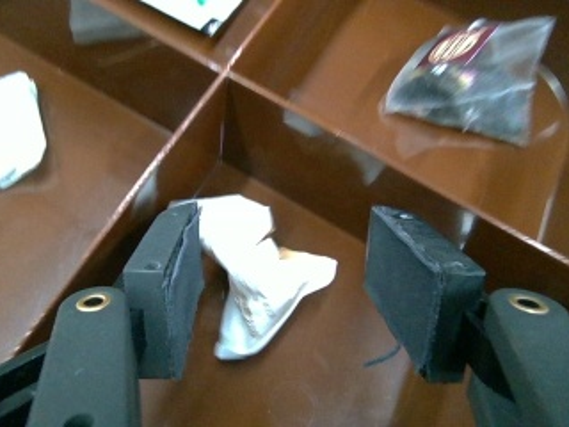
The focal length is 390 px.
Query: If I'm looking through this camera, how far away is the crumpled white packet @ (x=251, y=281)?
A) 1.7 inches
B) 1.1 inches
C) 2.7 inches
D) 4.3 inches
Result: D
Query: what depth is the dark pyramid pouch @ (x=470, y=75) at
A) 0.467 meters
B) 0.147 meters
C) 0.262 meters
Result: B
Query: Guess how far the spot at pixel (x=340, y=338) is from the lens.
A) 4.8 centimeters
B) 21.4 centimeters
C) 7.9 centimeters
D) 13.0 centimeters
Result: D
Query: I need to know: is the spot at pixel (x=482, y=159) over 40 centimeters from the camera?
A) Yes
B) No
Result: B
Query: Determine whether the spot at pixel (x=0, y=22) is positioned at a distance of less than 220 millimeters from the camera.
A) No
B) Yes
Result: B
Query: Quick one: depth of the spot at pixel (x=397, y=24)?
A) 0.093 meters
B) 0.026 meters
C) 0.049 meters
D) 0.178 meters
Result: D
